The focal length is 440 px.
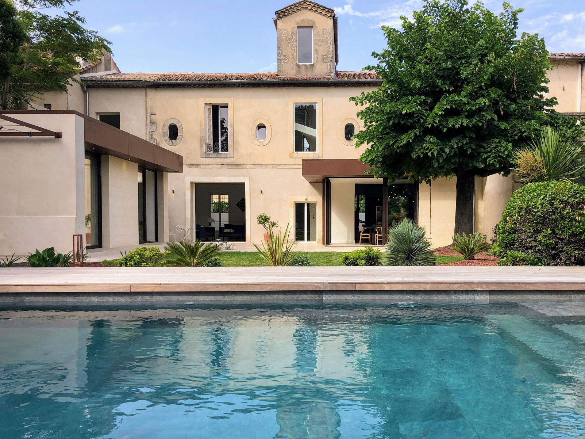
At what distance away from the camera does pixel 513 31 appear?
12.5m

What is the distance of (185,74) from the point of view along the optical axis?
21391 millimetres

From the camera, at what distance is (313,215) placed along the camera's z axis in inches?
815

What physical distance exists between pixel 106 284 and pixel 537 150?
9266 millimetres

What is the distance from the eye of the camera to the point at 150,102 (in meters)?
20.4

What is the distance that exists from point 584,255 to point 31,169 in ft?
41.2

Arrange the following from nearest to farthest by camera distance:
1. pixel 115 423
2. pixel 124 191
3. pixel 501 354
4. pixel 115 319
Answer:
pixel 115 423 → pixel 501 354 → pixel 115 319 → pixel 124 191

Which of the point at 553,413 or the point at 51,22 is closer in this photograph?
the point at 553,413

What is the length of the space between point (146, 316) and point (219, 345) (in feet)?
4.87

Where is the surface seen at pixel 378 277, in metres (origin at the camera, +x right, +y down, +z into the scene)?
(1.28, 0.86, 6.52)

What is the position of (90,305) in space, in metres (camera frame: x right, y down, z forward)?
(-2.69, 1.15, 5.84)

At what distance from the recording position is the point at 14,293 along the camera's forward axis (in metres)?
5.84

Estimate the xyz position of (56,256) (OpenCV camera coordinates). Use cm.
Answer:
(-483, 76, 894)

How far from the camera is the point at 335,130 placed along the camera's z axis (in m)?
20.4

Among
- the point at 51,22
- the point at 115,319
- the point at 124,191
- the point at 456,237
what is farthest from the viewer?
the point at 51,22

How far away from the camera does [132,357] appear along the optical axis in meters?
4.23

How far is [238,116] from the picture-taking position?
20.5 m

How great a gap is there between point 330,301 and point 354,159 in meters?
12.8

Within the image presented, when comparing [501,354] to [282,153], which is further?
[282,153]

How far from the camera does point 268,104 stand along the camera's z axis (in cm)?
2044

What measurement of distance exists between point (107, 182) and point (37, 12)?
34.4ft

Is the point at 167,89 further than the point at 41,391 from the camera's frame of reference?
Yes

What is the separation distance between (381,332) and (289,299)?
1.44 m
